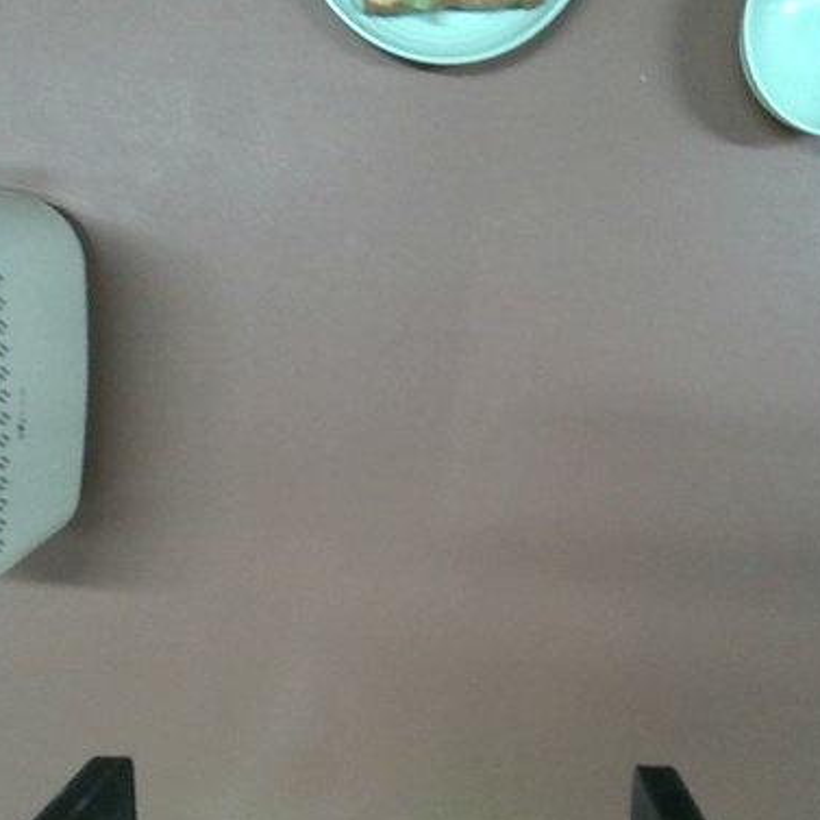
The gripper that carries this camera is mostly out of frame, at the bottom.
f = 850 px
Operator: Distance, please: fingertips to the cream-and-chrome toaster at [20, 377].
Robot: about 0.431 m
